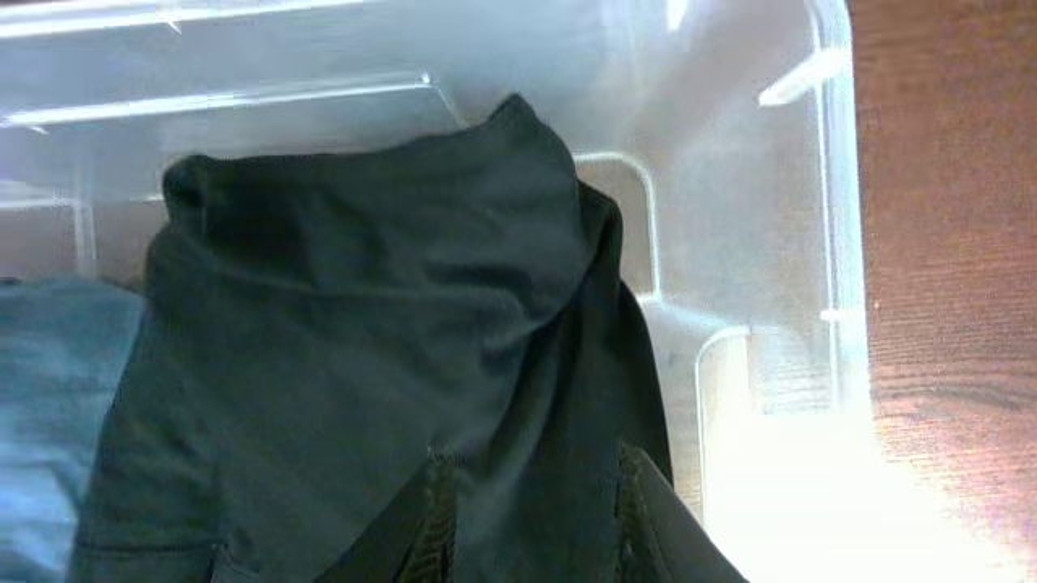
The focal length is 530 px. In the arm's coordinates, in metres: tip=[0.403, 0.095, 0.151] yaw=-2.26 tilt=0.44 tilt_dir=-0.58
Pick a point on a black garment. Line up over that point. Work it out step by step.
Black garment: pixel (394, 324)
Where the gripper would land: (528, 380)
Gap right in the image ~ -0.050 m
Gap up in the image ~ 0.022 m
Image right, in the arm's axes = (cos(yaw), sin(yaw)) = (cos(-2.26), sin(-2.26)) = (-0.636, -0.772)
Image up, in the arm's axes = (-sin(yaw), cos(yaw)) = (0.772, -0.636)
Move = gap right * image right + gap up * image up = -0.050 * (-0.636, -0.772) + 0.022 * (0.772, -0.636) = (0.049, 0.025) m
Target = tip + move = (0.403, 0.095) + (0.049, 0.025) = (0.452, 0.120) m
Distance to move = sqrt(0.049**2 + 0.025**2) = 0.055 m
Lined up before the move (within 0.02 m)? 0.055 >= 0.02, so no
